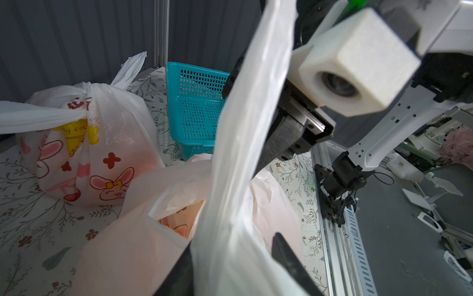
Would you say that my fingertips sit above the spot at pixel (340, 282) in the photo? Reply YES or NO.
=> YES.
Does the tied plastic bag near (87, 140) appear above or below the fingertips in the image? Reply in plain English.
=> The tied plastic bag near (87, 140) appears above the fingertips in the image.
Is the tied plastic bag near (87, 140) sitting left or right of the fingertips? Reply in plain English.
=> Pretty sure it's left.
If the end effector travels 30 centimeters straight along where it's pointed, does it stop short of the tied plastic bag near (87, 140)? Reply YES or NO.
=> NO.
